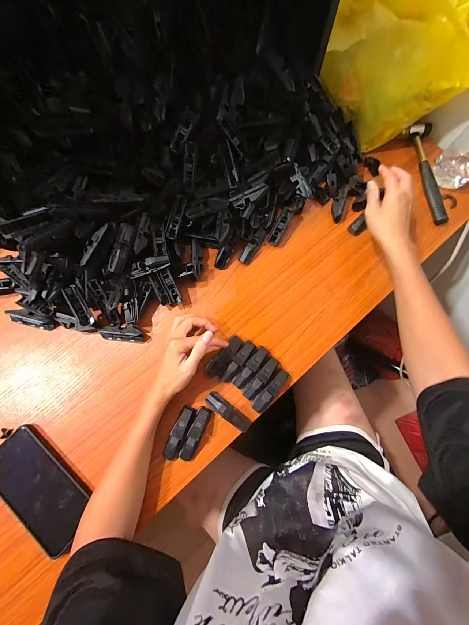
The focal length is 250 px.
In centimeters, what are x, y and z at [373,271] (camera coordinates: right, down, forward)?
(24.7, -7.3, 44.2)

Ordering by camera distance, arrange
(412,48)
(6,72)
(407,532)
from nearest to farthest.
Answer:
(407,532) → (6,72) → (412,48)

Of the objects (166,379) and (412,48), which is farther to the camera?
(412,48)

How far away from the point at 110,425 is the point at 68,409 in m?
0.068

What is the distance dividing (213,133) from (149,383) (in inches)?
15.80

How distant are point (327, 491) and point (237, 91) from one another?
2.214 ft

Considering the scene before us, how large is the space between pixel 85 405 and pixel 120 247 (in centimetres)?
24.4

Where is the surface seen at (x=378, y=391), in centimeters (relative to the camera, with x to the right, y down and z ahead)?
(53.5, 29.5, 92.3)

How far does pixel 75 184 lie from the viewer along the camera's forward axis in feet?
1.183

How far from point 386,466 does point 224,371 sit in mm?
425

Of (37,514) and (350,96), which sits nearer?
(37,514)

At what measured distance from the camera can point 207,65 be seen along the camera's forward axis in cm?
39.1

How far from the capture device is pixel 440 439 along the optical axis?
261 mm

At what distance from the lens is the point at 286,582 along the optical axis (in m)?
0.274

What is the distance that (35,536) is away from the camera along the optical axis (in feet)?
1.070

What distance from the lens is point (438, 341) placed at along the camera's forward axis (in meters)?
0.314

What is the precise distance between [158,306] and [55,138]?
27.5 cm

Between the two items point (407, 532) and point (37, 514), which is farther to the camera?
point (37, 514)

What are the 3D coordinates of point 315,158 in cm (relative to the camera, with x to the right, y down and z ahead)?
(14.9, -28.3, 45.7)

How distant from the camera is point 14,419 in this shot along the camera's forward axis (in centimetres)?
36.9

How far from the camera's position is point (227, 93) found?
39.9 centimetres

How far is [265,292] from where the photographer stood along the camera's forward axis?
426mm

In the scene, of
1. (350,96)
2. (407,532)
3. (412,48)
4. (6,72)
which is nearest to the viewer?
(407,532)
